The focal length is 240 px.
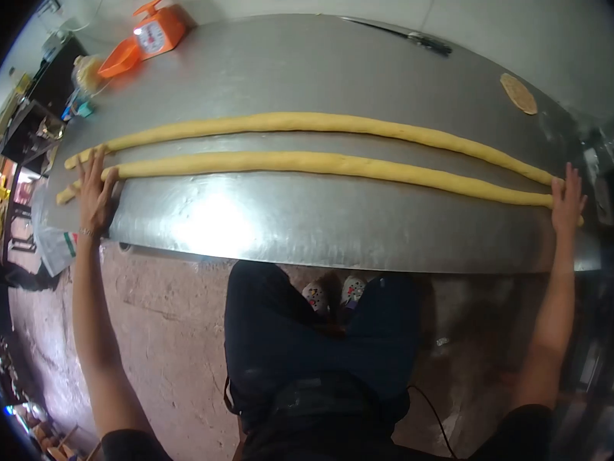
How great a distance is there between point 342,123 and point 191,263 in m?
1.03

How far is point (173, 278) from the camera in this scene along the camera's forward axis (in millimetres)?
1064

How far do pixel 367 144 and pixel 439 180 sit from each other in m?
0.13

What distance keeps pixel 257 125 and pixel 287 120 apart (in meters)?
0.04

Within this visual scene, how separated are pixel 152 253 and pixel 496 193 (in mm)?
1429

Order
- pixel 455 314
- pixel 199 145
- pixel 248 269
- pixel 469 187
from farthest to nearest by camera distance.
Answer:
pixel 455 314 → pixel 248 269 → pixel 199 145 → pixel 469 187

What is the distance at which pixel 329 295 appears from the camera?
1.01 meters

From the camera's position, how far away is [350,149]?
34.5 cm

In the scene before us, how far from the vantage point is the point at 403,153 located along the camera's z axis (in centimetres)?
34.4

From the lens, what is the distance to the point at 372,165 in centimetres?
31.2

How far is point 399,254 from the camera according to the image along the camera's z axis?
312mm

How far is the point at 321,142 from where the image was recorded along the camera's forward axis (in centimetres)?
34.6

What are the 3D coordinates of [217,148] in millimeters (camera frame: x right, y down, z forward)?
(-143, -128, 340)

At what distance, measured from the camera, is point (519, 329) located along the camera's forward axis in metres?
1.05

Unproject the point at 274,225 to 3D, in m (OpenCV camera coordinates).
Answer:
(-0.045, -0.007, 0.325)

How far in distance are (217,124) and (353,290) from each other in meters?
0.87

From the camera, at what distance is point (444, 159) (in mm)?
340

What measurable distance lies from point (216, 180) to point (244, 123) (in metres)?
0.10

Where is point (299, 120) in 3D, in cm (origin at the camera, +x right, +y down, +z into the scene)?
(-1.3, -16.6, 33.1)

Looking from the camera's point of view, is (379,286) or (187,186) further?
(379,286)

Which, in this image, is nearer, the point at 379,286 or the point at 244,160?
the point at 244,160

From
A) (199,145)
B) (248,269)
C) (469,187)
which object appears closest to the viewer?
(469,187)

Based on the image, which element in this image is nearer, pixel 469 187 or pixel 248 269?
pixel 469 187
